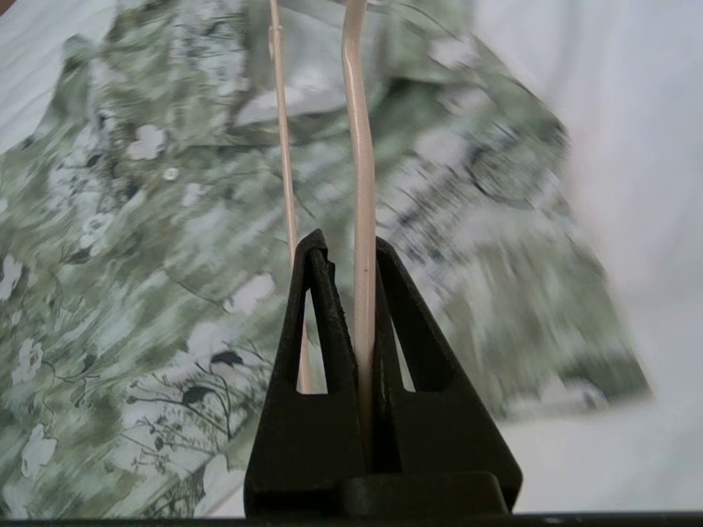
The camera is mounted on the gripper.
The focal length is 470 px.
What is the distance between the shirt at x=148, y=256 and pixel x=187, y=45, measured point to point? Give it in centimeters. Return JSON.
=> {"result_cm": 24.3}
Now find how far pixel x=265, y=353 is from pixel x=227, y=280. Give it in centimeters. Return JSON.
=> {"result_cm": 7.2}
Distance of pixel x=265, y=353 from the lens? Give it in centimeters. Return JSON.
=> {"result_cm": 31.2}
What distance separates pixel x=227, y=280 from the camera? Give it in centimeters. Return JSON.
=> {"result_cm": 35.1}
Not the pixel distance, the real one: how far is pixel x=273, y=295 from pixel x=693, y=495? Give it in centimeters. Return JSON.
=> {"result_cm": 24.5}
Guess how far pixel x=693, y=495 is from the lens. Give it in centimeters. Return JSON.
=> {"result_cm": 21.3}
